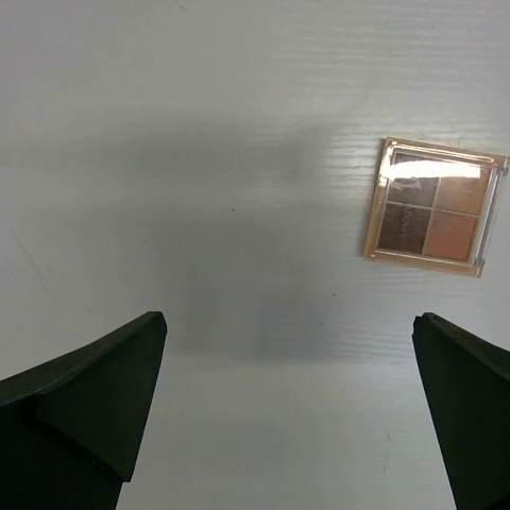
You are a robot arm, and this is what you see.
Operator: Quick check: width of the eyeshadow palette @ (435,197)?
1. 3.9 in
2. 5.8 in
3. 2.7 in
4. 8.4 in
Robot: 3. 2.7 in
